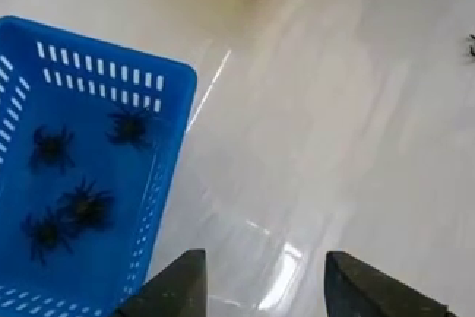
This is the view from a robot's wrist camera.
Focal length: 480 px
Question: Would the gripper need to travel left to come in line with the small black spider trinket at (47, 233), which stays still? Yes or no?
Answer: Yes.

Question: In the photo, does the blue basket at (56, 79) sit to the right or to the left of the fingertips?
Answer: Left.

Question: Toward the small black spider trinket, does the blue basket at (56, 79) need to move up or down in the image?
Answer: Down.

